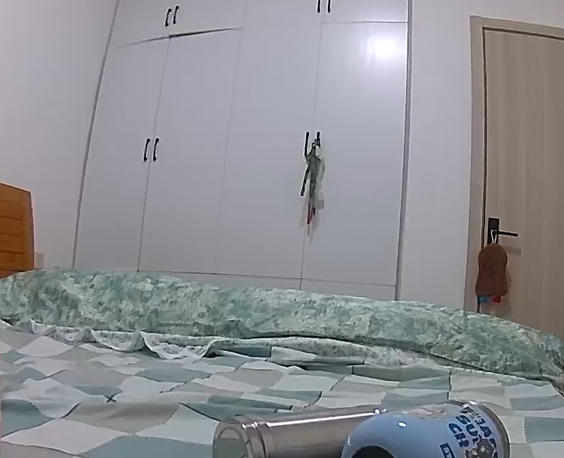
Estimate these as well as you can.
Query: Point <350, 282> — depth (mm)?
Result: I'd estimate 2319 mm.
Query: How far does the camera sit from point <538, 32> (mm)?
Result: Depth: 2306 mm.
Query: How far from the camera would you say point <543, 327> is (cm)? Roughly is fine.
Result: That's 207 cm.
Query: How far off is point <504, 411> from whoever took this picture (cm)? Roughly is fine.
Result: Its depth is about 62 cm.
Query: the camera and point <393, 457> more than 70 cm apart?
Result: Nope
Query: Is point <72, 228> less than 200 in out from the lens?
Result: Yep
